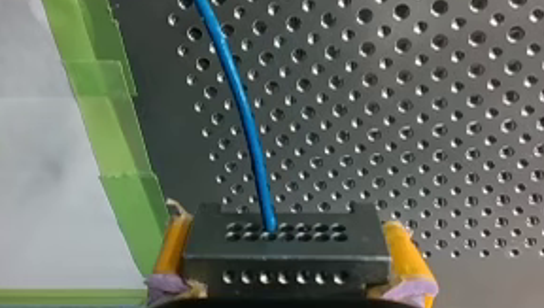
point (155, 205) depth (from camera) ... 422 millimeters
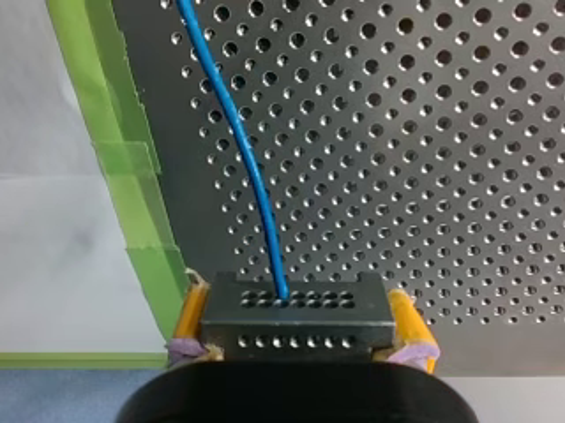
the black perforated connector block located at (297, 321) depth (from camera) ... 109 millimeters
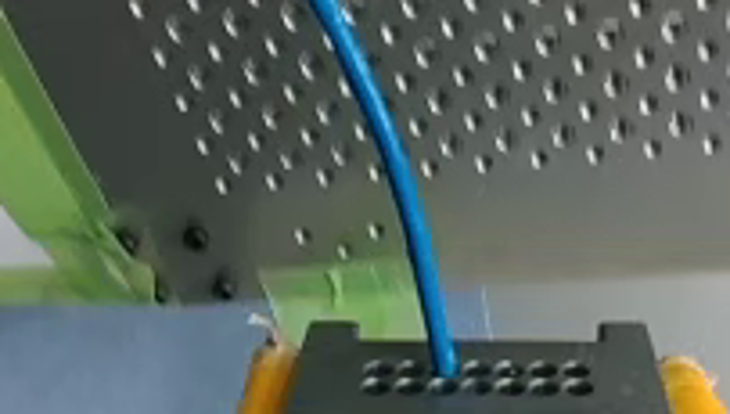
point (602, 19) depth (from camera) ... 335 millimeters
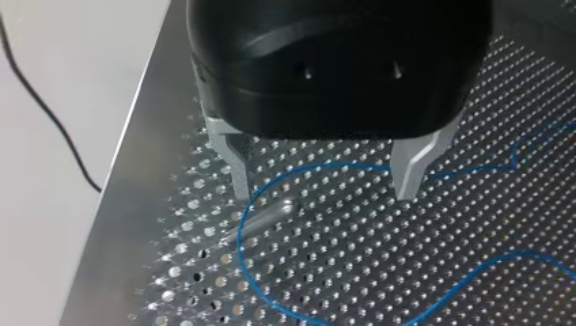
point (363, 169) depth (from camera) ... 442 millimeters
